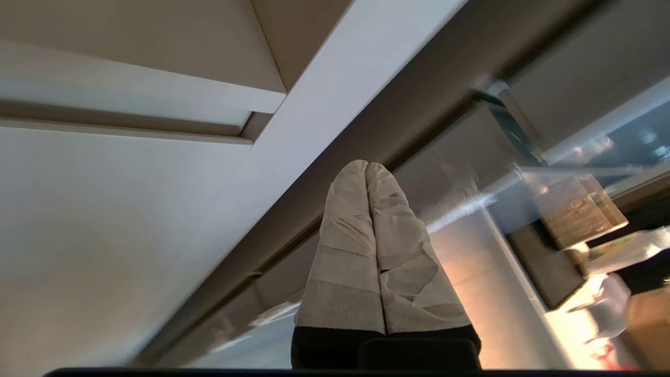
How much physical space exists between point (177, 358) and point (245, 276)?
1.263ft

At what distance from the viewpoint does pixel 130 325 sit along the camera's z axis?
1.651ft

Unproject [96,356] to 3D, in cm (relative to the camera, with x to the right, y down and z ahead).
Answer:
(-39.2, 27.9, 57.9)

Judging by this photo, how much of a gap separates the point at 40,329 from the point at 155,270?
13.4 cm

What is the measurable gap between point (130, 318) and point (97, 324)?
39 millimetres

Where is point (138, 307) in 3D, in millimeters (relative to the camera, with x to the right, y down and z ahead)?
(-243, 148, 437)

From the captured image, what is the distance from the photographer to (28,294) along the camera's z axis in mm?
280

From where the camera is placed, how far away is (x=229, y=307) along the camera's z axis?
0.53m

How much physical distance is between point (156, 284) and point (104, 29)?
0.31m

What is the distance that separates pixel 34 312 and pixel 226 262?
21.0 centimetres

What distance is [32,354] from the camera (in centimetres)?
41.8

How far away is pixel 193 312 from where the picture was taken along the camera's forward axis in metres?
0.60

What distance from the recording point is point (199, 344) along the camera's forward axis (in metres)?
0.62

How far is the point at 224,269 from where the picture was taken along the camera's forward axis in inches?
19.50

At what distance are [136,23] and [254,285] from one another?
40.1 centimetres

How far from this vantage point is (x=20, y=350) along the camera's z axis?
15.10 inches

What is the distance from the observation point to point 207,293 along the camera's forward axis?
0.55 meters

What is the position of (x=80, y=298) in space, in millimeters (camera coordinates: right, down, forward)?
(-242, 106, 336)

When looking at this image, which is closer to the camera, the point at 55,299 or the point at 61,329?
the point at 55,299

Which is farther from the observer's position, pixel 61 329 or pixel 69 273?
pixel 61 329
